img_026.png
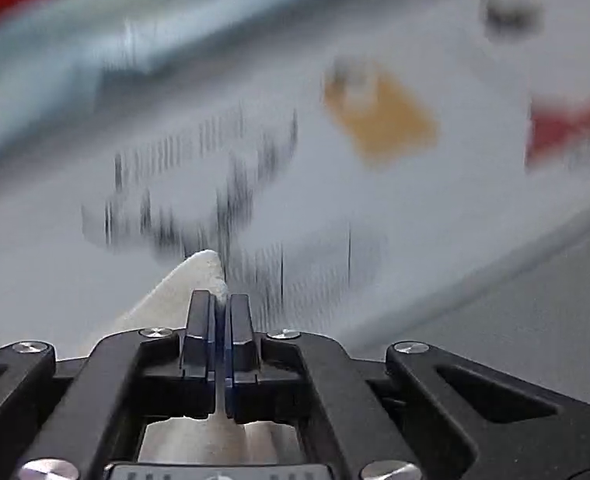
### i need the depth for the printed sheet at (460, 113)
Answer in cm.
41.9 centimetres

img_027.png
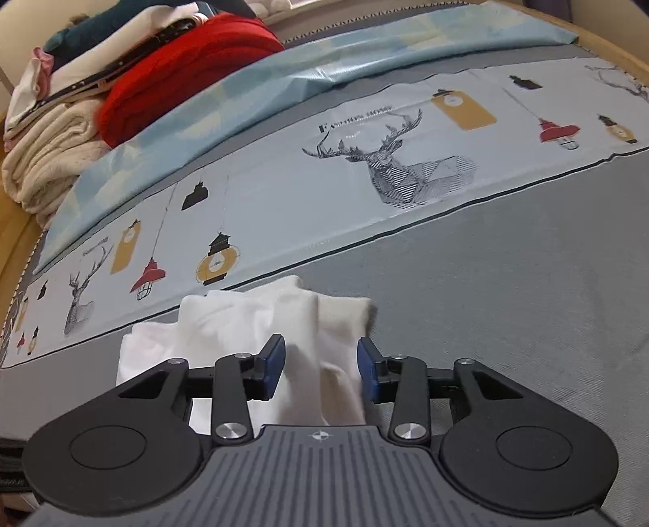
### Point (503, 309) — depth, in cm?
21.1 centimetres

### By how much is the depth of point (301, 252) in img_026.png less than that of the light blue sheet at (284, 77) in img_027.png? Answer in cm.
20.9 centimetres

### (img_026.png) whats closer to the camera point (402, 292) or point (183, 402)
point (183, 402)

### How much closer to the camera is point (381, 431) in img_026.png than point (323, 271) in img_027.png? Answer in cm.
22.7 centimetres

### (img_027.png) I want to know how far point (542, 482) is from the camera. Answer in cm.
3.5 centimetres

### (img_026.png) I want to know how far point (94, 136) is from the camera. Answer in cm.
56.2 centimetres

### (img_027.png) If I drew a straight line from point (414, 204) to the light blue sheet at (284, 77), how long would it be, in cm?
49.7 centimetres

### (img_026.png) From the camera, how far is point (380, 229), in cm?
36.7 centimetres

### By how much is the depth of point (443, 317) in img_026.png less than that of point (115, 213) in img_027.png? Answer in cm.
30.8 centimetres

